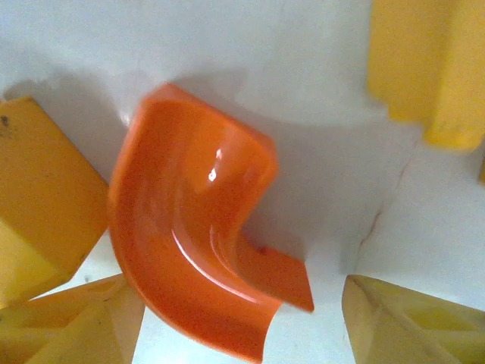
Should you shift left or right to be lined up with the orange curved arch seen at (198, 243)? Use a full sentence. From the hand's current position, the orange curved arch seen at (198, 243) is to the left.
